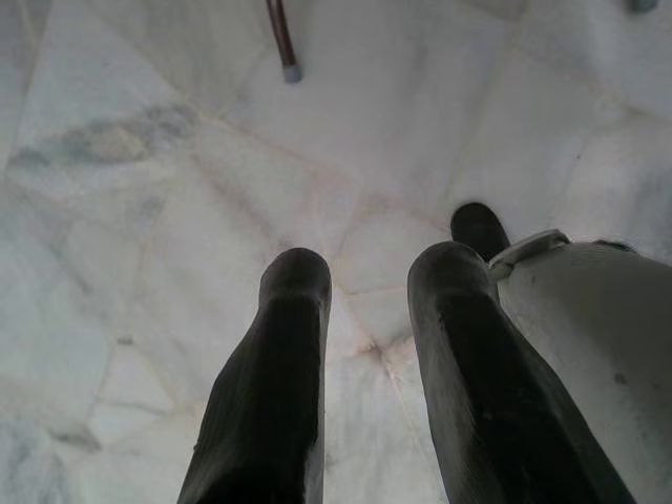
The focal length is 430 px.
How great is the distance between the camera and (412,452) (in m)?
0.66

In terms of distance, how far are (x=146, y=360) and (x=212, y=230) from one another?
0.27m

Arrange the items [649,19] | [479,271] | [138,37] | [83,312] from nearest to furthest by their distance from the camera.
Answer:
[479,271], [649,19], [138,37], [83,312]

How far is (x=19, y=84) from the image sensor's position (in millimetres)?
728

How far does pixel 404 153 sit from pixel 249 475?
566 mm

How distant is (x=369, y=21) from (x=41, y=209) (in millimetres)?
630

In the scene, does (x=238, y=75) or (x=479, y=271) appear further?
(x=238, y=75)

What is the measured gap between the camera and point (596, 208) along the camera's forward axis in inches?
22.13

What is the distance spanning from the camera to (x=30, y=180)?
2.424 ft

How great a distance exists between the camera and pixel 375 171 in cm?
60.9

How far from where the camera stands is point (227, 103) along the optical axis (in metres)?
0.64

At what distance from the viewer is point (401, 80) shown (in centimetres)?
59.0

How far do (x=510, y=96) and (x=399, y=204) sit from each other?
20.4 centimetres

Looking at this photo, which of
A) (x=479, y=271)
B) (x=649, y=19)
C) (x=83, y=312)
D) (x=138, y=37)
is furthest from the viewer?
(x=83, y=312)

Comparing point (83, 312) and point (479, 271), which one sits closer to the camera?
point (479, 271)

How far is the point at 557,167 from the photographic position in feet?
1.85

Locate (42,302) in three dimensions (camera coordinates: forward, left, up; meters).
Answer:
(0.770, 0.538, -0.094)

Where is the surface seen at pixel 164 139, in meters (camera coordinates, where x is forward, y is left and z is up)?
(0.671, 0.275, 0.177)

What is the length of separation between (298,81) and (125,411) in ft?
2.11

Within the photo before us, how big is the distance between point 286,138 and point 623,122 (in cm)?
45.0

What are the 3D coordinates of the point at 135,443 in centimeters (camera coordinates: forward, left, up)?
(77.3, 37.0, -35.0)

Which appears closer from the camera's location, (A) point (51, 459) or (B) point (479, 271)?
(B) point (479, 271)

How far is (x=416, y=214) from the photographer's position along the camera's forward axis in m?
0.60
